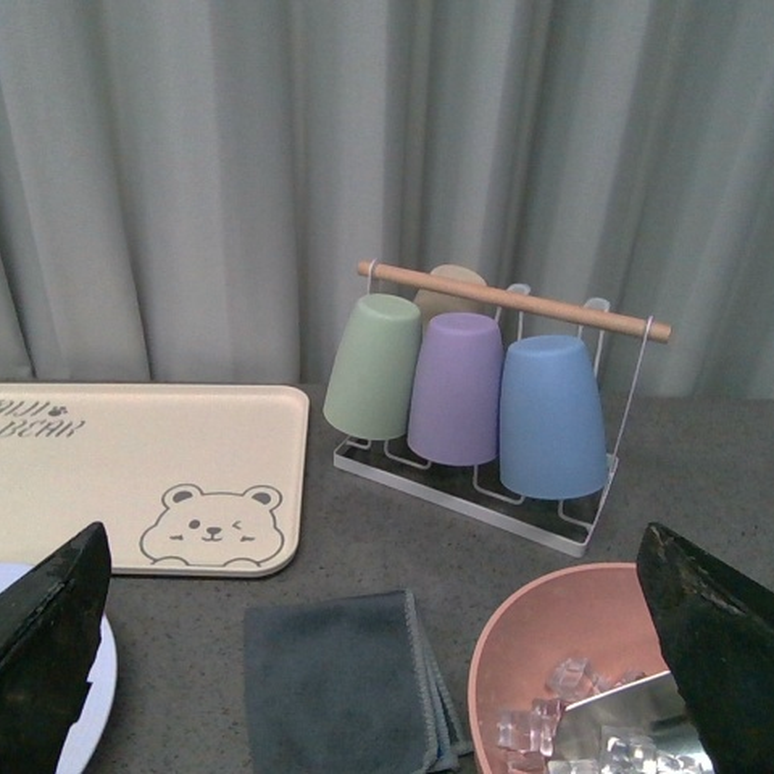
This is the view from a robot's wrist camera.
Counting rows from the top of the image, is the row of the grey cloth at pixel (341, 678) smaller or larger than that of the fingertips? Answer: larger
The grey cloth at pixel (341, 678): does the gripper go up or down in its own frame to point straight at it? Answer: down
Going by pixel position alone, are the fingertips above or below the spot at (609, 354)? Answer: below
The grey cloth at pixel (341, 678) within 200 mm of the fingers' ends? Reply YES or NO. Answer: NO
